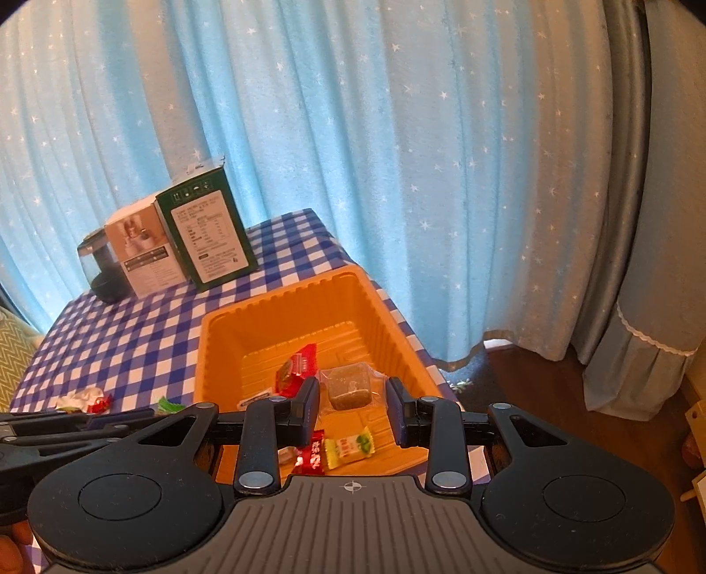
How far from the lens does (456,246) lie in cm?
88.8

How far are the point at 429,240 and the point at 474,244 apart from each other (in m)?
0.15

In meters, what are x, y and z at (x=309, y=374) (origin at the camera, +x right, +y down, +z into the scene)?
(-0.042, 0.069, 0.324)

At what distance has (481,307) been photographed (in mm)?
1091

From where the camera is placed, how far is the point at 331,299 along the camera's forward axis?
0.42 metres

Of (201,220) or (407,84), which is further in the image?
(407,84)

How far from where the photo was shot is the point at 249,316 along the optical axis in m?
0.40

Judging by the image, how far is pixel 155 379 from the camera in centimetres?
41.1

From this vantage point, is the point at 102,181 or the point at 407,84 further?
the point at 102,181

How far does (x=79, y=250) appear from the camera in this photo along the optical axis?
56.0 centimetres

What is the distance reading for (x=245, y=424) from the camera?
79 mm

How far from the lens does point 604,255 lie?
0.85m

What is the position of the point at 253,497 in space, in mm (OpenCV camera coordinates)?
(-18, 36, 52)

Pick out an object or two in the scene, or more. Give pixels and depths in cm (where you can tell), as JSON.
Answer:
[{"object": "clear-wrapped brown cake", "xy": [349, 387]}, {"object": "yellow-green sweet", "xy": [349, 448], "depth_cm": 27.7}, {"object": "small red sweet", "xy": [313, 457], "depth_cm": 27.3}]

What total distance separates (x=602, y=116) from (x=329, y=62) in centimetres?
73.4

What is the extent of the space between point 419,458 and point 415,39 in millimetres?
809

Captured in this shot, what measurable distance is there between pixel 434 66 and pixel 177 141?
2.068 ft

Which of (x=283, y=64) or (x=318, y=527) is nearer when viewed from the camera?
(x=318, y=527)
